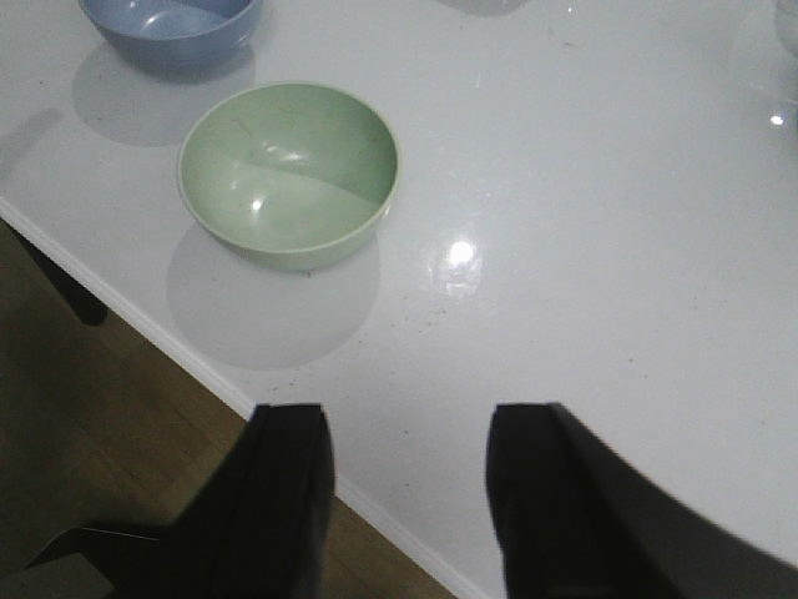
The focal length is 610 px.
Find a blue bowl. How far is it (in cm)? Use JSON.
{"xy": [172, 25], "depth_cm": 51.1}
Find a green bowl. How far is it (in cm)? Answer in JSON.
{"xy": [287, 169], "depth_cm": 43.1}
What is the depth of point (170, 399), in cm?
112.1
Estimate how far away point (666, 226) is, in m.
0.436
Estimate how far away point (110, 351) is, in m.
1.160
